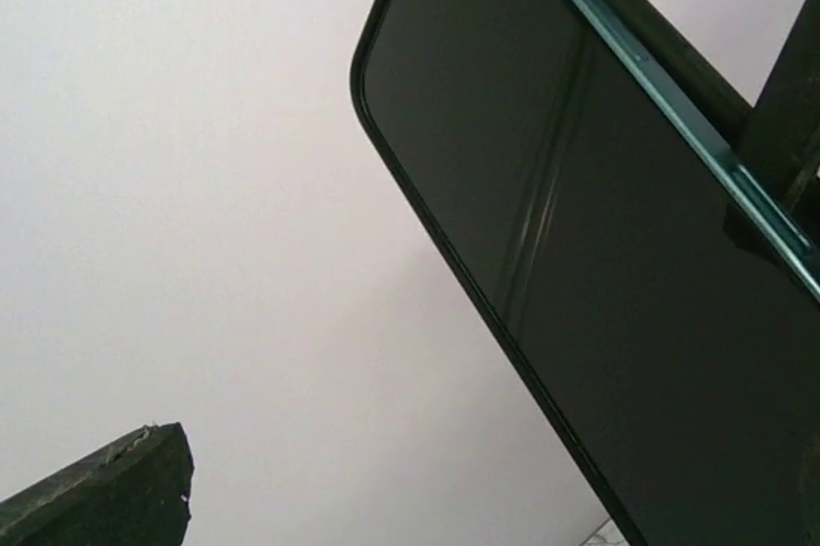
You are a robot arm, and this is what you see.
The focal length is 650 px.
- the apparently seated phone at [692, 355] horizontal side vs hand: right
